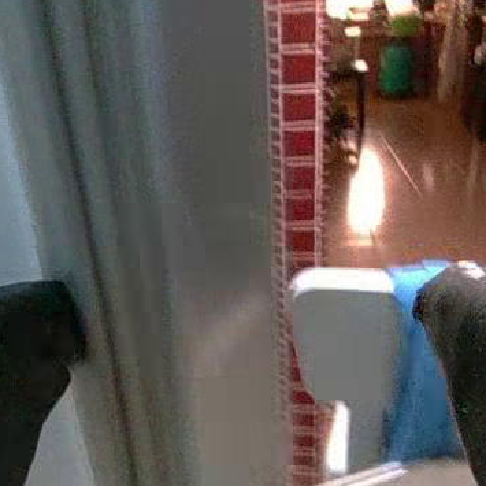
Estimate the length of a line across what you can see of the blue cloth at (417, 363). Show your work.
Physical span ≈ 20.6 cm
Endpoints: (410, 265), (424, 458)
Span in pixels = √((424 - 410)² + (458 - 265)²) = 194 px
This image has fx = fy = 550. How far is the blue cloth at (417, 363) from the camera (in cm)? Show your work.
Distance from the camera = focal length · physical span / span in pixels = 550 · 20.6 / 194 = 58.4 cm
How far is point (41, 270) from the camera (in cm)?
9.6
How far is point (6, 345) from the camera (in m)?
0.07
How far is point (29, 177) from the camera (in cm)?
8.6
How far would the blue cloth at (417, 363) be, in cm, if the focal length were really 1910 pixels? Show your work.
Distance from the camera = focal length · physical span / span in pixels = 1910 · 20.6 / 194 = 202.8 cm
